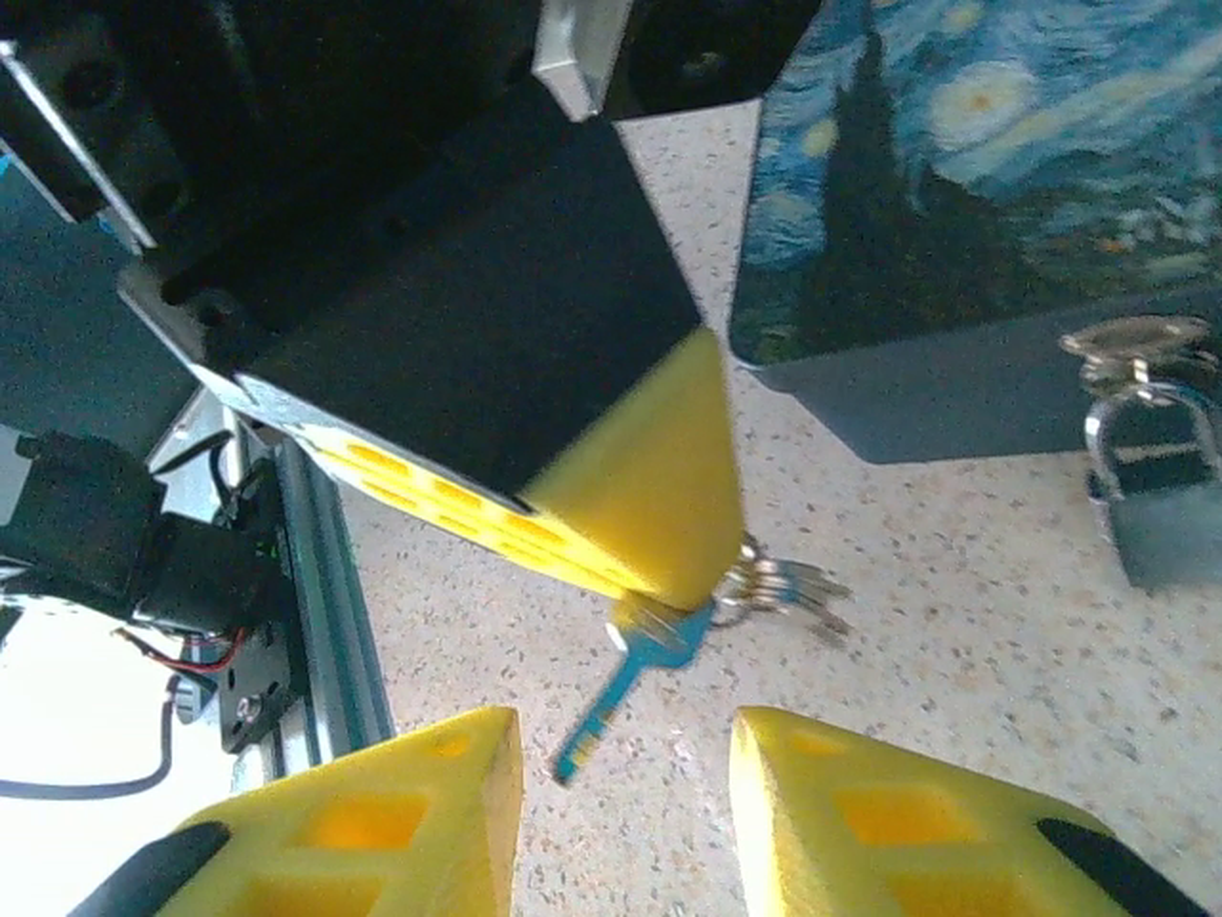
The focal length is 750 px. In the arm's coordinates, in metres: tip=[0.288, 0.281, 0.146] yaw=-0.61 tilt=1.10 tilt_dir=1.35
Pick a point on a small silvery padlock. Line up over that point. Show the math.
Small silvery padlock: at (1159, 501)
Going straight down, the gripper lands at: (951, 811)
Gap right in the image: about 0.065 m
Gap up in the image: about 0.055 m
Image right, in the arm's axes = (cos(yaw), sin(yaw)) = (cos(-0.61), sin(-0.61)) = (0.820, -0.573)
Image up, in the arm's axes = (-sin(yaw), cos(yaw)) = (0.573, 0.820)
Move = gap right * image right + gap up * image up = 0.065 * (0.820, -0.573) + 0.055 * (0.573, 0.820) = (0.085, 0.008) m
New position = tip + move = (0.288, 0.281) + (0.085, 0.008) = (0.373, 0.289) m
Distance to move = sqrt(0.085^2 + 0.008^2) = 0.085 m
Lined up already (within 0.02 m)? 0.085 >= 0.02, so no
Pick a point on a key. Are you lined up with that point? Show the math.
Key: at (655, 635)
Going straight down, the gripper lands at: (951, 811)
Gap right in the image: about -0.002 m
Gap up in the image: about 0.017 m
Image right, in the arm's axes = (cos(yaw), sin(yaw)) = (cos(-0.61), sin(-0.61)) = (0.820, -0.573)
Image up, in the arm's axes = (-sin(yaw), cos(yaw)) = (0.573, 0.820)
Move = gap right * image right + gap up * image up = -0.002 * (0.820, -0.573) + 0.017 * (0.573, 0.820) = (0.008, 0.015) m
New position = tip + move = (0.288, 0.281) + (0.008, 0.015) = (0.296, 0.296) m
Distance to move = sqrt(0.008^2 + 0.015^2) = 0.017 m
Lined up (within 0.02 m)? 0.017 < 0.02, so yes
